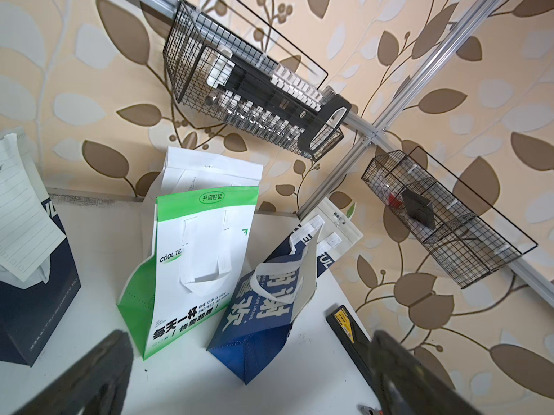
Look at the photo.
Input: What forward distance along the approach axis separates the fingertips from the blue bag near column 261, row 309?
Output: 9.9 in
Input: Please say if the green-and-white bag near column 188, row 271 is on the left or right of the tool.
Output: left
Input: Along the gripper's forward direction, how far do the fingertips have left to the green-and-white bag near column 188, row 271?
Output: 9.4 in
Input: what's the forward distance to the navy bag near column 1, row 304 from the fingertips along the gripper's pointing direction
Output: 4.8 in
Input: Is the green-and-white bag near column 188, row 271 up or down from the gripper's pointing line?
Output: down
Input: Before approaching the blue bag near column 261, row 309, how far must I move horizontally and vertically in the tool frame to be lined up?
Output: 0.8 in right / 10.6 in down
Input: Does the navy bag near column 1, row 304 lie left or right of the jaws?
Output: left
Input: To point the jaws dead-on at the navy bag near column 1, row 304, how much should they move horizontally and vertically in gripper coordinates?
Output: 10.3 in left / 4.5 in down
